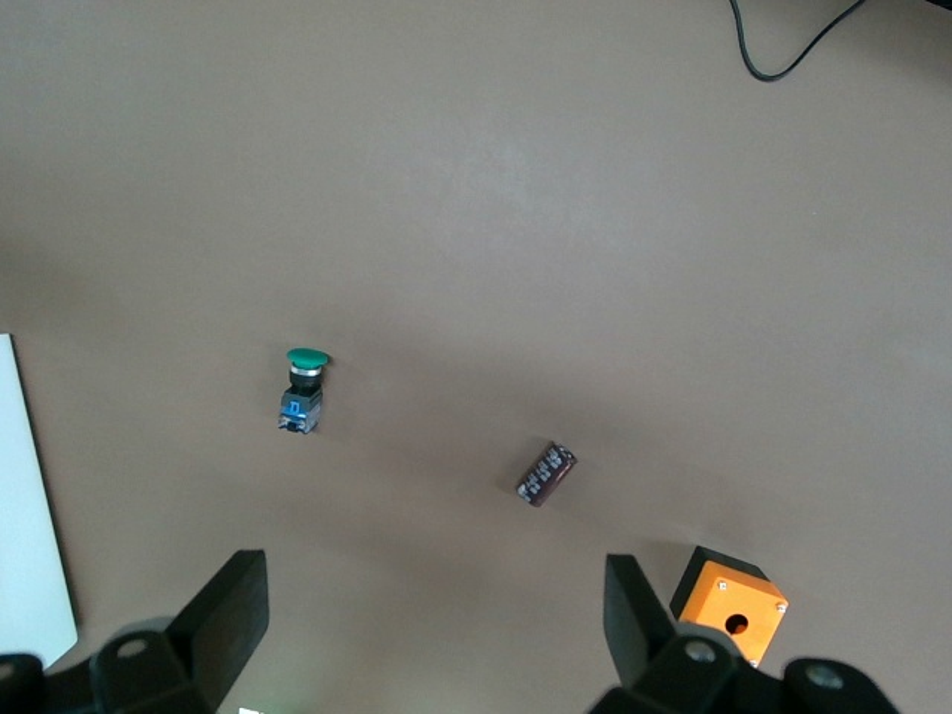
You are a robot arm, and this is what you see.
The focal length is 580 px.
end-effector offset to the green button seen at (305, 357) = 15.3 centimetres to the left, 1.6 centimetres up, 39.5 centimetres forward
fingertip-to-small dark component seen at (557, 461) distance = 41.1 centimetres
